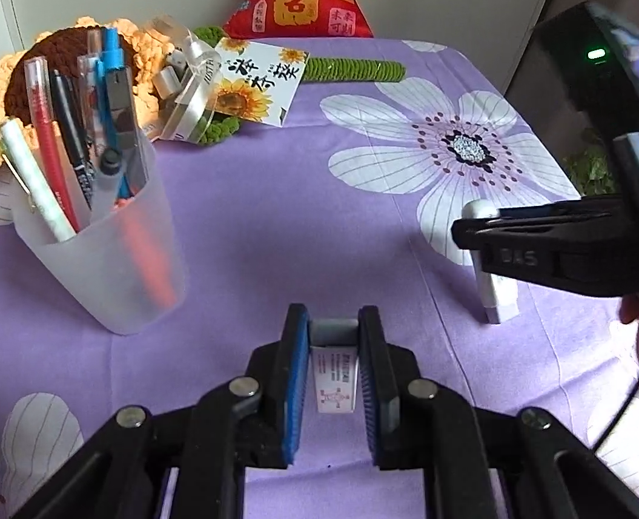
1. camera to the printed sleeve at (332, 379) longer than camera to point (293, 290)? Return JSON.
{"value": false}
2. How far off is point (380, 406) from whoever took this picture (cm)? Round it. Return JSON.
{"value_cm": 8}
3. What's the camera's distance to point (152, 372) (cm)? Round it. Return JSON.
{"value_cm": 18}
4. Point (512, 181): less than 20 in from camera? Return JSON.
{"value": true}
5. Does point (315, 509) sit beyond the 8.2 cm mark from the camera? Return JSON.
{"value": true}
